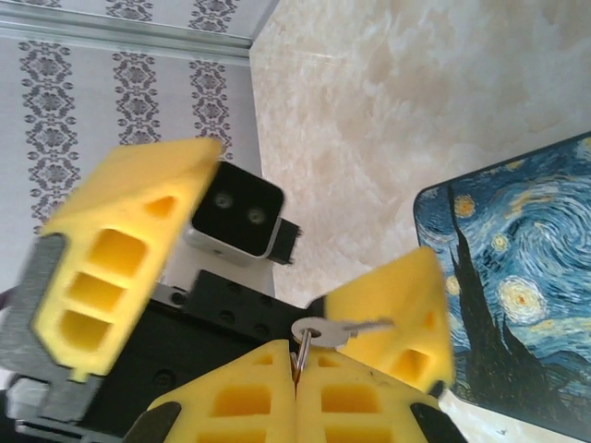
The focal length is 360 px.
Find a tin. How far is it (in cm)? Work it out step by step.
Pixel: (517, 295)
Endpoints: (502, 162), (502, 413)
Apparent span = 413 − 162 = 251 px
Real span ≈ 12.9 cm
Distance = focal length × real span ÷ apparent span = 360 × 12.9 ÷ 251 = 18.5 cm
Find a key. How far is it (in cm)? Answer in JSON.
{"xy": [334, 329], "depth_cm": 9.4}
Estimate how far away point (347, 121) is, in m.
0.418
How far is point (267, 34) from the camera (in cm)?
59.9
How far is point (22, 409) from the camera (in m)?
0.091
